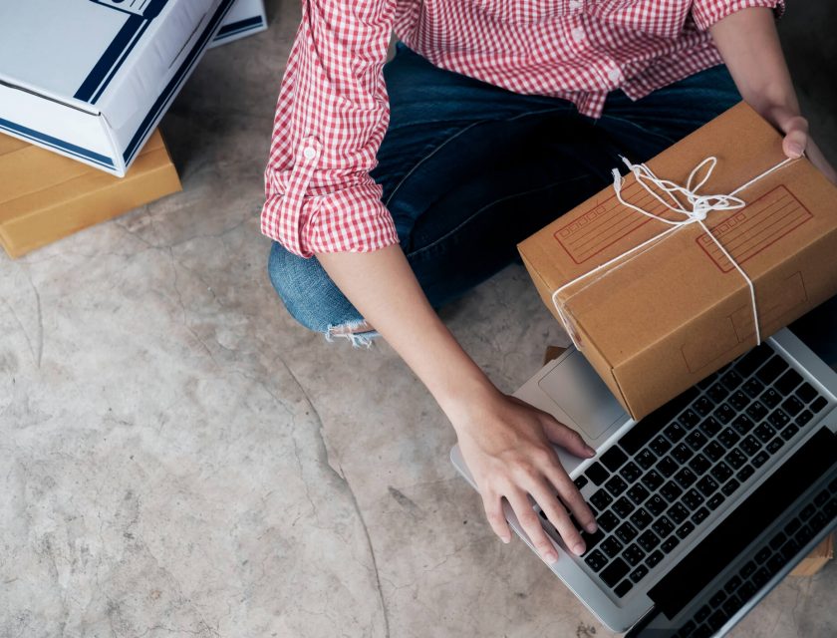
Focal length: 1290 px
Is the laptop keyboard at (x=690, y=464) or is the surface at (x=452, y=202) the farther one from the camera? The surface at (x=452, y=202)
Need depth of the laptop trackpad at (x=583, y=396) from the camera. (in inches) 43.6in
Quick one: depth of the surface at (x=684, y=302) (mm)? 992mm
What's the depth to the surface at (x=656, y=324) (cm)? 99.0cm
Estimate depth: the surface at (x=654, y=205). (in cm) 102.7cm
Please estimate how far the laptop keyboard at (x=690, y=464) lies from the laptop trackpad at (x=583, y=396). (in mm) 106mm
